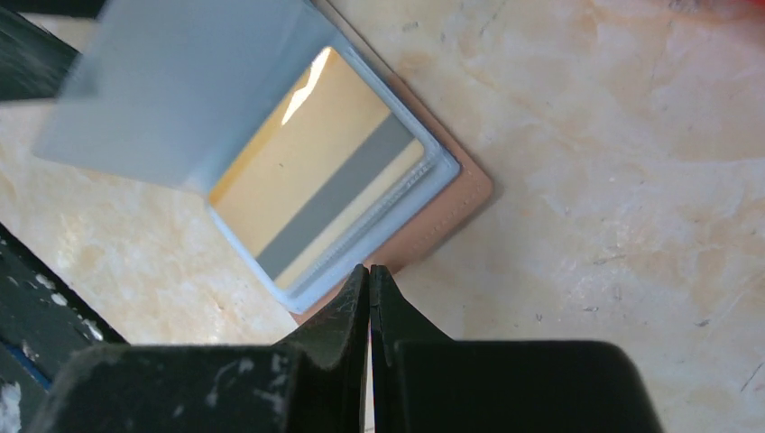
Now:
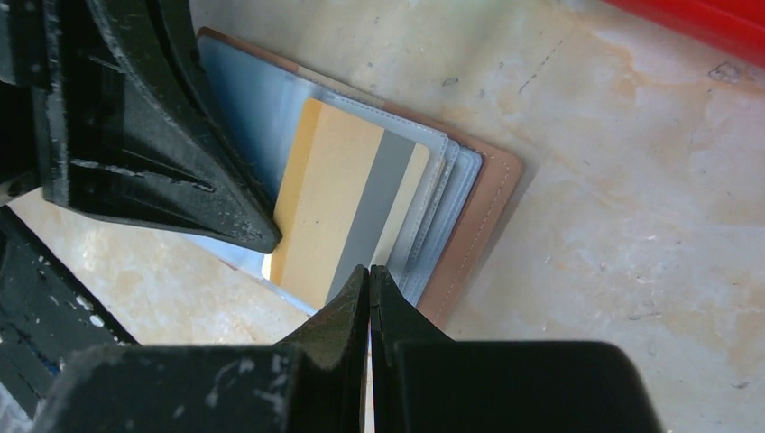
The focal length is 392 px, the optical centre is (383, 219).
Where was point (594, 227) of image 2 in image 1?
[558, 171]
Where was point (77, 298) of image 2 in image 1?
[36, 277]
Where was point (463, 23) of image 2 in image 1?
out of view
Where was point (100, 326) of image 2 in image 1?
[63, 304]
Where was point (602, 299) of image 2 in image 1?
[567, 245]
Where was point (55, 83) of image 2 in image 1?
out of view
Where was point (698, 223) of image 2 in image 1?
[660, 161]
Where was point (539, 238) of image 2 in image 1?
[504, 185]
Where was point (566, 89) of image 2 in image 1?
[527, 29]
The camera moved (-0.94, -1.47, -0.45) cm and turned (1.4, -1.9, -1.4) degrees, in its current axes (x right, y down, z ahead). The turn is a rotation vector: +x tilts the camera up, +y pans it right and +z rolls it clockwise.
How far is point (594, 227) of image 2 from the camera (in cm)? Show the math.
In image 1: (558, 171)
Lens distortion: small
Corrected for the turn = (558, 171) rotated by (-1.4, 1.9, 1.4) degrees = (574, 185)
Shift in y = 185 - 227 = -42 px
Pixels from centre = 185 - 219 = -34 px
Depth = (focal length · move down - pixels from centre · move ahead) / shift = (392 · (-1.47) - (-34) · (-0.45)) / (-42) = (-576.24 - 15.3) / (-42) = -591.54 / (-42) = 14.1 cm
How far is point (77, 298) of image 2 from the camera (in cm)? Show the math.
In image 1: (36, 277)
Lens distortion: small
Corrected for the turn = (36, 277) rotated by (-1.4, 1.9, 1.4) degrees = (56, 277)
Shift in x = 56 - 77 = -21 px
Pixels from centre = 56 - 383 = -327 px
Depth = (focal length · move right - pixels from centre · move ahead) / shift = (392 · (-0.94) - (-327) · (-0.45)) / (-21) = (-368.48 - 147.15) / (-21) = -515.63 / (-21) = 24.6 cm
